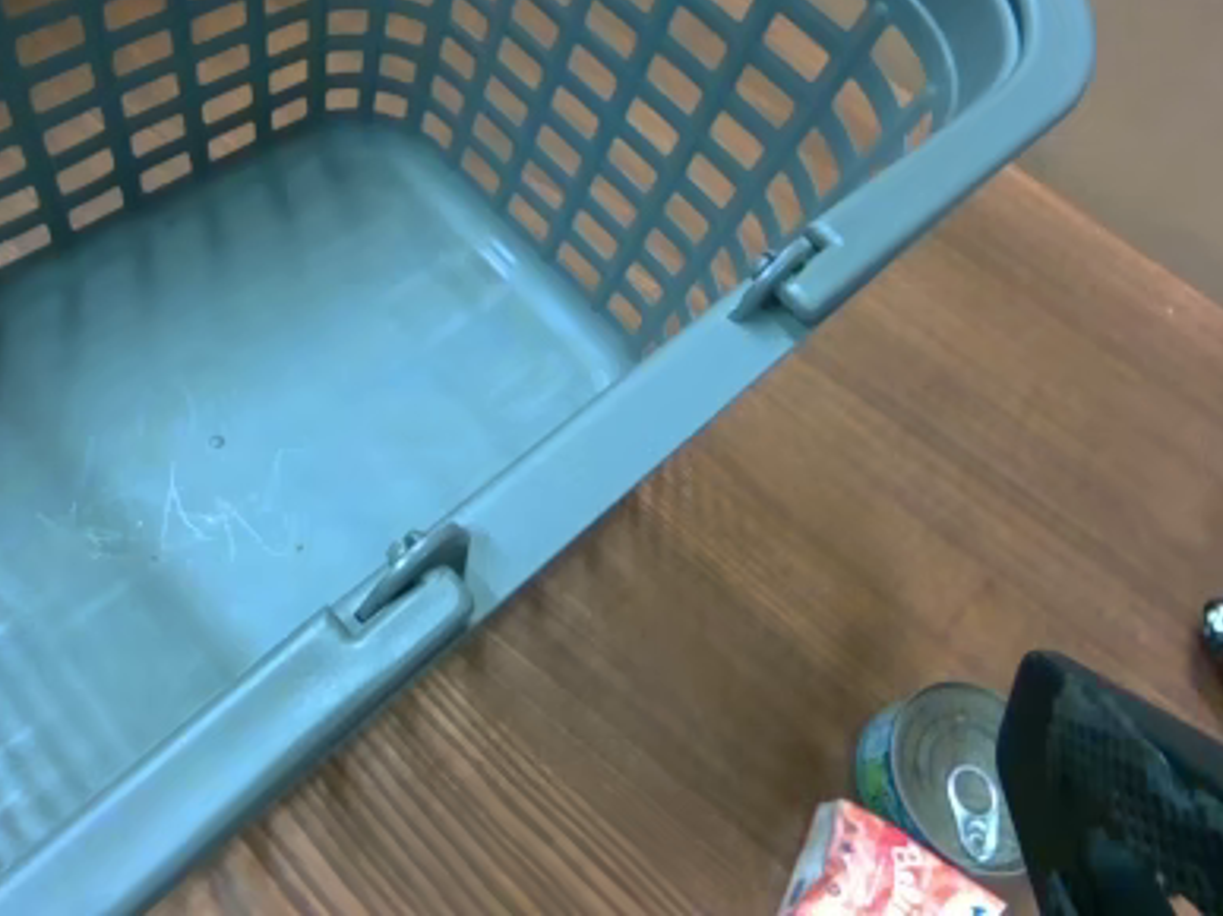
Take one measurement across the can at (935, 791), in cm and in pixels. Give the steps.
Physical span ≈ 6.4 cm
Opposite edges: (923, 689), (943, 855)
Span in pixels = √((943 − 923)² + (855 − 689)²) = 167 px
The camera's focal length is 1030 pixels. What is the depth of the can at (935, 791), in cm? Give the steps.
Depth = focal length × physical span ÷ span in pixels = 1030 × 6.4 ÷ 167 = 39.5 cm
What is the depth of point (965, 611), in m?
0.491
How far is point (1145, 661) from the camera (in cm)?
49.3
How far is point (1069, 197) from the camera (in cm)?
66.7
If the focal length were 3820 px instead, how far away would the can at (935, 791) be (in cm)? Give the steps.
Depth = focal length × physical span ÷ span in pixels = 3820 × 6.4 ÷ 167 = 146.4 cm
